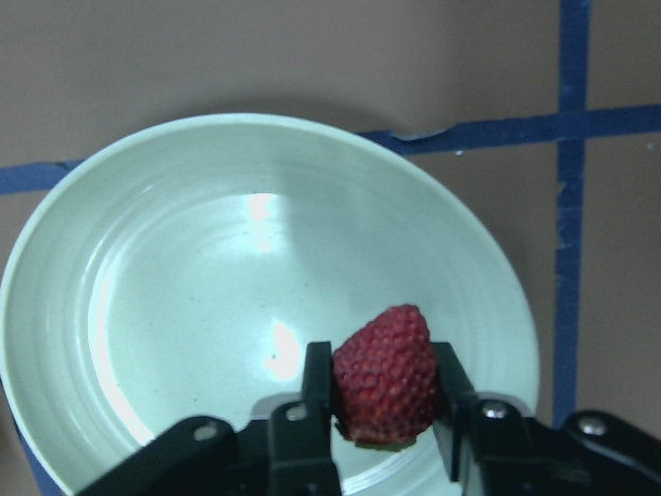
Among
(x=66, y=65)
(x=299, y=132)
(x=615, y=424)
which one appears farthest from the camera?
(x=66, y=65)

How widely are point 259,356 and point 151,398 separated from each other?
50 millimetres

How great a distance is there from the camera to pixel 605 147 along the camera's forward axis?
0.582ft

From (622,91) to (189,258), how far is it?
0.166m

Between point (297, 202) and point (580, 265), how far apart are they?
11.0cm

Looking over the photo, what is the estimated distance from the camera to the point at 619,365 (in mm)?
204

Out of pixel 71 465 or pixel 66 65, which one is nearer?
pixel 66 65

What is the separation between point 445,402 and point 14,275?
0.496ft

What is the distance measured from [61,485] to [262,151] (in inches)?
6.13

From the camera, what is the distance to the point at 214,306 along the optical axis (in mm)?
200

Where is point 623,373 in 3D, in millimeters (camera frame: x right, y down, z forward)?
(121, 52, 205)

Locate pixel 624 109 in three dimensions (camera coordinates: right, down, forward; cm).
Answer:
(10.2, -4.8, 17.3)

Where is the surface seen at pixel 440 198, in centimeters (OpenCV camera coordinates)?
(3.5, -1.6, 16.0)

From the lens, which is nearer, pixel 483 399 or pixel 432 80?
pixel 483 399

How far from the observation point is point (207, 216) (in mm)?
188

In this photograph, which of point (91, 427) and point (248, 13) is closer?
point (248, 13)

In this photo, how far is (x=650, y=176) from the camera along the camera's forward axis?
0.589 feet

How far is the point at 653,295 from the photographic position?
0.194 m

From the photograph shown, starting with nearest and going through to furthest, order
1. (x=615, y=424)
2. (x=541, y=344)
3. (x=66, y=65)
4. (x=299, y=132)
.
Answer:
(x=615, y=424)
(x=299, y=132)
(x=66, y=65)
(x=541, y=344)

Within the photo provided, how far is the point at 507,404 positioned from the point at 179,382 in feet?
0.470

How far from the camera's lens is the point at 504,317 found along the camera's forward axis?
0.179 metres

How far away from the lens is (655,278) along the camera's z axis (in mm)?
192

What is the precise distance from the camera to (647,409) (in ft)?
0.690
